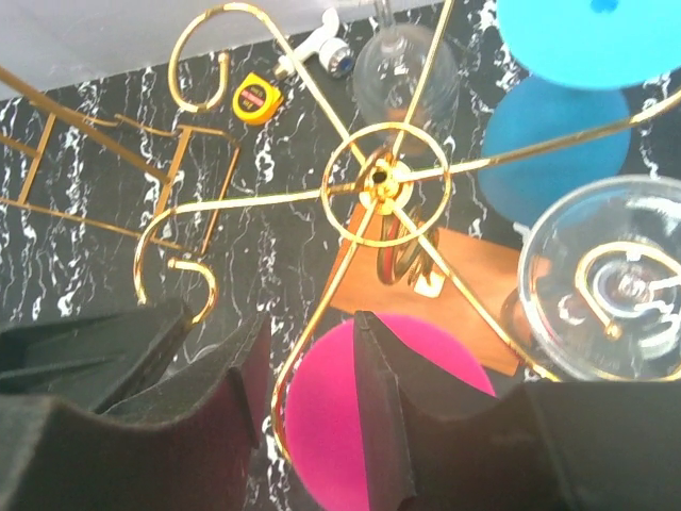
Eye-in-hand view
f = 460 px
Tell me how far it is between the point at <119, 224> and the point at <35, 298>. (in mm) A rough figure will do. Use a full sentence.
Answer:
The Euclidean distance from the point at <119, 224> to the point at <35, 298> measures 172 millimeters.
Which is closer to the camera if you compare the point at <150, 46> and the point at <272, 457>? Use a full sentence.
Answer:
Measured from the camera, the closer of the point at <150, 46> and the point at <272, 457> is the point at <272, 457>.
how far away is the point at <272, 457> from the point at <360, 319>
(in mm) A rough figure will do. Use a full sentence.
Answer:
The distance of the point at <360, 319> from the point at <272, 457> is about 445 millimeters.
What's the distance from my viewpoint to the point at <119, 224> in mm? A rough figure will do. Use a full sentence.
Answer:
In this image, the depth of the point at <119, 224> is roughly 628 millimeters.
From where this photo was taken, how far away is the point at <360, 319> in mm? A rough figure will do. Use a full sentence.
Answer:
The distance from the camera to the point at <360, 319> is 135 millimeters.
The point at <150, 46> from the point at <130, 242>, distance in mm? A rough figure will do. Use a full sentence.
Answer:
The segment joining the point at <150, 46> and the point at <130, 242> has a length of 272 millimeters.
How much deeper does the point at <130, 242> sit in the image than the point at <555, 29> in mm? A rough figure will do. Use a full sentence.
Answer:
With the point at <555, 29> set to zero depth, the point at <130, 242> sits at 448 millimeters.
